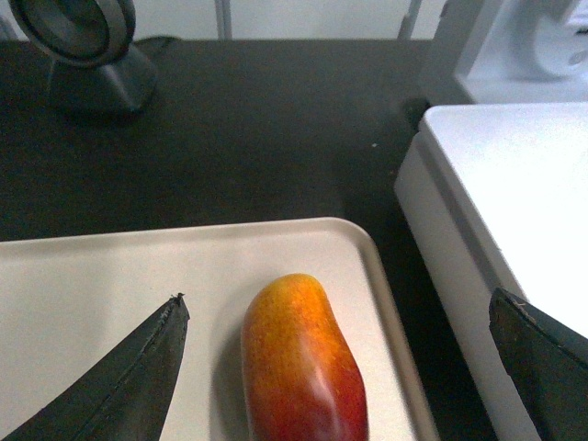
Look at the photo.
How far off is the spot at pixel 289,166 from whoever took this picture? (Unit: inches) Round it. Spell it out.
Answer: Thirteen inches
Is the spot at pixel 486,172 farther from the camera than the spot at pixel 491,253, or is it the other way around?
Answer: The spot at pixel 486,172
Checking: how far is the spot at pixel 552,322 from my camera right now? (Unit: inches) Round it. Spell it out.
Answer: Three inches
Would the mango at 302,363 be more than 4 inches from the camera in this shot?
Answer: Yes
Estimate how far the mango at 302,363 lies from the spot at pixel 289,166 in the physical scene. (Unit: inches) Round it. Spell it out.
Answer: Eight inches
Can you tell if the spot at pixel 345,368 is more than 9 inches away from the camera?
Answer: No
